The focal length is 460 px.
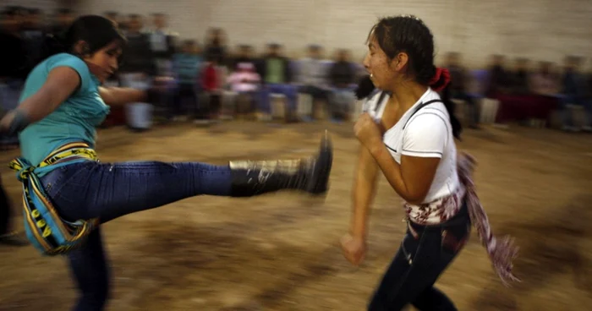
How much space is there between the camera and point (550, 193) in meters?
5.28

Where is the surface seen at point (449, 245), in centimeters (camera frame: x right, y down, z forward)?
(58, 34, 171)

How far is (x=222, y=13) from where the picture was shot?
12.2 metres

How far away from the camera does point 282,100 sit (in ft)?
29.6

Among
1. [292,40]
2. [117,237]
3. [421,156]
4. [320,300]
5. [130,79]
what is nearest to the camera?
[421,156]

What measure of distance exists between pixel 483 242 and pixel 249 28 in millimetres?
10934

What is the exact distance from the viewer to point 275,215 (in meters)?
4.42

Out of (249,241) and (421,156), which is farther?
(249,241)

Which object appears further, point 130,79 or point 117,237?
point 130,79

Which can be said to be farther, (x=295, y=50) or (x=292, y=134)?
(x=295, y=50)

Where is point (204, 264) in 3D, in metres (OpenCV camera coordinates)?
(-0.69, 0.82, 3.43)

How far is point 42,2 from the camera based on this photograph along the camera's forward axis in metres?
12.0

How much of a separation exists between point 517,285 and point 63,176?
9.86 feet

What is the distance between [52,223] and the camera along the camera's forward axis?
1683 millimetres

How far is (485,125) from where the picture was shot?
29.5 feet

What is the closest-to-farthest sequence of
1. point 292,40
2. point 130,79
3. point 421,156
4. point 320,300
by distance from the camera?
point 421,156
point 320,300
point 130,79
point 292,40

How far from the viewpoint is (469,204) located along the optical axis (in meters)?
1.81

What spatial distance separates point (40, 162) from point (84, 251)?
47 cm

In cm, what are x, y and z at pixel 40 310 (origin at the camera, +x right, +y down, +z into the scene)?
(-158, 96, 281)

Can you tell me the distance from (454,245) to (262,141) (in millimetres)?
5862

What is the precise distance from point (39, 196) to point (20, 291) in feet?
5.80

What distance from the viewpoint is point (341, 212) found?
454 centimetres

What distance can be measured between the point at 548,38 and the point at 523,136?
301cm
